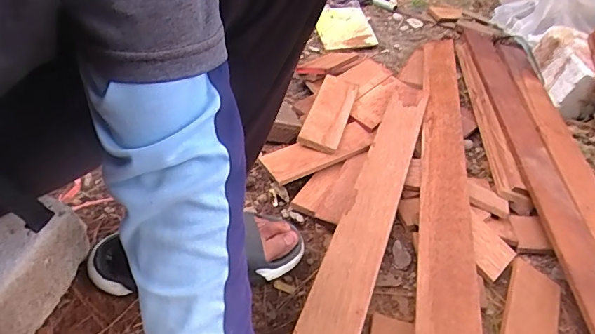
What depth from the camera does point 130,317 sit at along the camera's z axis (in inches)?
20.52

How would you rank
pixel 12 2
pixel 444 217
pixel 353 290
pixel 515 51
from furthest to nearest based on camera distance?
pixel 515 51, pixel 444 217, pixel 353 290, pixel 12 2

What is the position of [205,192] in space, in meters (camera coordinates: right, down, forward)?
(-0.055, 0.015, 0.270)

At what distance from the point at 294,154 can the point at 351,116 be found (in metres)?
0.148

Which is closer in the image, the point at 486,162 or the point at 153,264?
the point at 153,264

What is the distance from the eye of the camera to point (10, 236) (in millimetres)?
468

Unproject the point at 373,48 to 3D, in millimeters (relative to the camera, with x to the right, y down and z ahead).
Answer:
(182, -282, 1080)

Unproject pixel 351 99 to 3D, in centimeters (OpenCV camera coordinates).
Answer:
(9.8, -12.1, 81.6)

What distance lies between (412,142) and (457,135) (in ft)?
0.246

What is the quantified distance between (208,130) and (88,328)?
36.0cm

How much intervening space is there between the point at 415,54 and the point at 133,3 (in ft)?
3.030

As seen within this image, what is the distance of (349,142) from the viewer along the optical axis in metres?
0.754

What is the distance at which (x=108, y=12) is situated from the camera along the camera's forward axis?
0.224m

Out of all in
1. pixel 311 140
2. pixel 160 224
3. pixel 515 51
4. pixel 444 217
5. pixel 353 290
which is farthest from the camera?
pixel 515 51

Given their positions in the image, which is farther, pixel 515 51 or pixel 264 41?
pixel 515 51

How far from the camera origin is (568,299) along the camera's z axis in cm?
57.1

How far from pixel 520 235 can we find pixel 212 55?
1.893ft

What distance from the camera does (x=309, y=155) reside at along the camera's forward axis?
71.7 cm

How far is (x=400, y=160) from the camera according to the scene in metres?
0.706

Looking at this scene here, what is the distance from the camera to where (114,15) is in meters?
0.225

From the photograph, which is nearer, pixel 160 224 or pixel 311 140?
pixel 160 224

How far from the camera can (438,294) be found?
0.498 metres

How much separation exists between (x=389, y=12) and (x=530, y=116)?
1.824 ft
